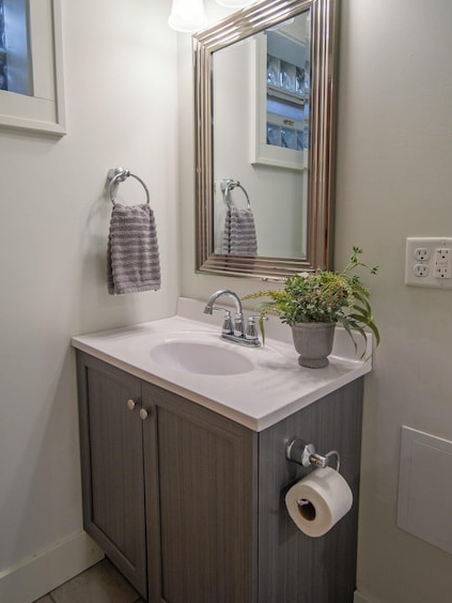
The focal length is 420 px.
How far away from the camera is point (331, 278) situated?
1108 millimetres

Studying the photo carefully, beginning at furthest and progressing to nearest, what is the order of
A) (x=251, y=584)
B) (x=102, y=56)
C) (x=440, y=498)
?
(x=102, y=56) > (x=440, y=498) > (x=251, y=584)

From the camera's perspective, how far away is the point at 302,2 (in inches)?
47.9

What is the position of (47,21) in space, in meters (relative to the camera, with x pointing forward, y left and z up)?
(1.23, 0.55, 0.86)

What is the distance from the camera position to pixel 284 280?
1.31 metres

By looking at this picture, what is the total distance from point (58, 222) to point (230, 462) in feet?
3.01

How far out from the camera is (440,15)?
3.31ft

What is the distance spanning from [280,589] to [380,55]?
133 centimetres

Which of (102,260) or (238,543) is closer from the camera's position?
(238,543)

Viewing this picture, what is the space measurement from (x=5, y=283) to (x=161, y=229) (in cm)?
63

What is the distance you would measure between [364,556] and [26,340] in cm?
122

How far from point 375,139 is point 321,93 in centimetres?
21

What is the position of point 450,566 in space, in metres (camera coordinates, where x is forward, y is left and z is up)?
(1.12, -0.56, -0.67)

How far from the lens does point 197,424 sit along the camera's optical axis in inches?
39.0

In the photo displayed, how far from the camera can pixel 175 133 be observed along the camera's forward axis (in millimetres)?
1646

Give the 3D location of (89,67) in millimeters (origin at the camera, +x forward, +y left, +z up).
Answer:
(1348, 461, 780)

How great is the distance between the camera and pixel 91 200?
4.59ft

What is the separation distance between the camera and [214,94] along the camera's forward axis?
1.51 m

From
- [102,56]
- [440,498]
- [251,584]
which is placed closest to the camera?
[251,584]

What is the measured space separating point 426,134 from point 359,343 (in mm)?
556

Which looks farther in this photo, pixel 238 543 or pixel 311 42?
pixel 311 42

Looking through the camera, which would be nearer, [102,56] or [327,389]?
[327,389]

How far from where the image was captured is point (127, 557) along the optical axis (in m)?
1.31
